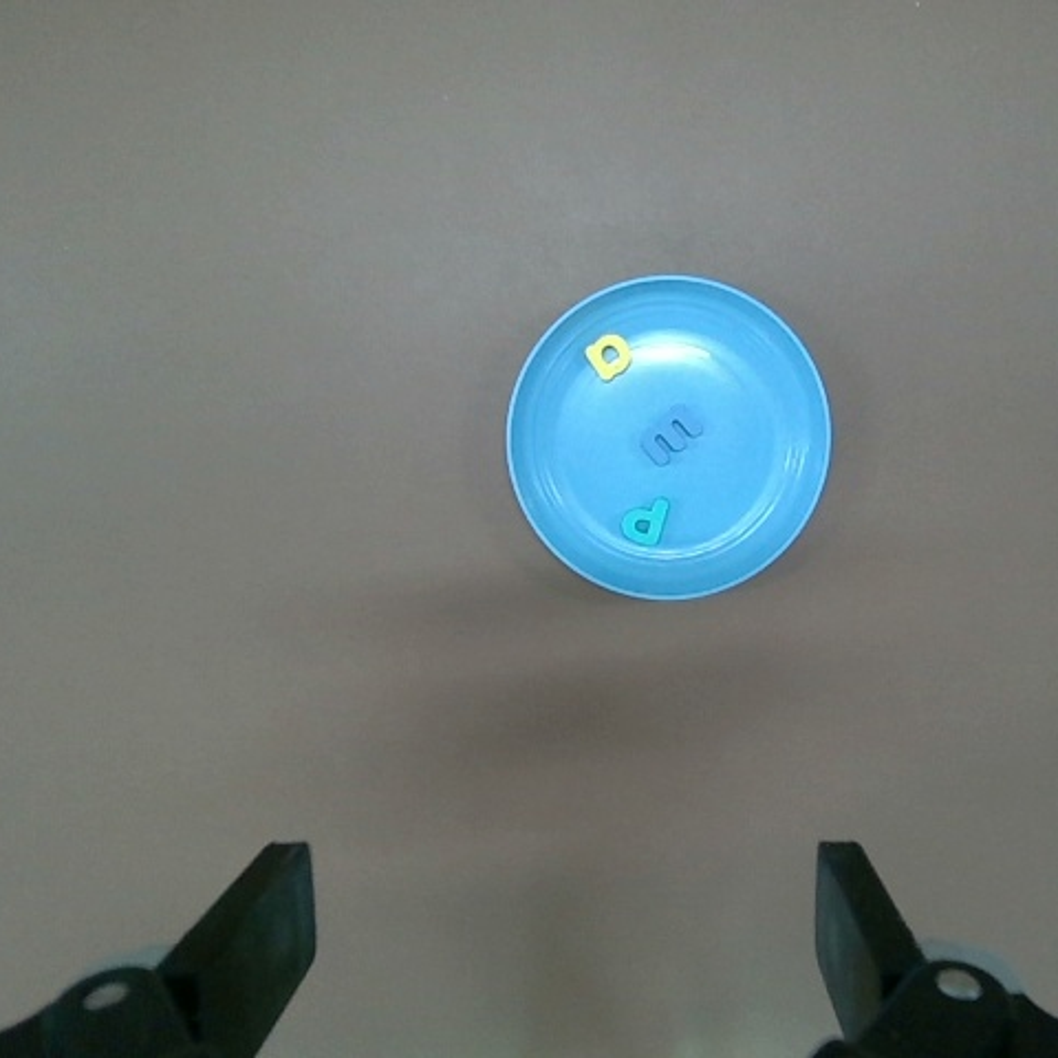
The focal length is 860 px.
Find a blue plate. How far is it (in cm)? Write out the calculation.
Pixel: (666, 417)
Edges: (668, 276), (668, 598)
Size in the image = 598 - 276 = 322 px
Actual size ≈ 19.6 cm
Distance from the camera = focal length · actual size / size in the image = 860 · 19.6 / 322 = 52.3 cm
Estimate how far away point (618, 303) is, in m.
0.52
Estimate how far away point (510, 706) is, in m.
0.57
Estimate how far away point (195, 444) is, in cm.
53.9
